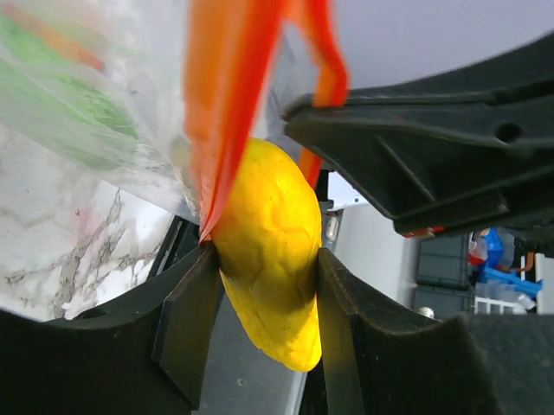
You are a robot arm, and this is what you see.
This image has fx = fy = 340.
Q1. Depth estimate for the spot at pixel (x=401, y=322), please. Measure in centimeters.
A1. 6.7 centimeters

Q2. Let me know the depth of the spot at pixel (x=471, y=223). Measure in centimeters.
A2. 16.0 centimeters

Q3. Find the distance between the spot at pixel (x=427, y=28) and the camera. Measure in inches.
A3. 20.8 inches

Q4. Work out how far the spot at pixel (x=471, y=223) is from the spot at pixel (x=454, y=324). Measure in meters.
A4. 0.142 meters

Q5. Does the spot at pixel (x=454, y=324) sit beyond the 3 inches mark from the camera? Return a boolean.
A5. false

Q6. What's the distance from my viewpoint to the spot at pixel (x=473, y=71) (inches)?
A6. 5.3 inches

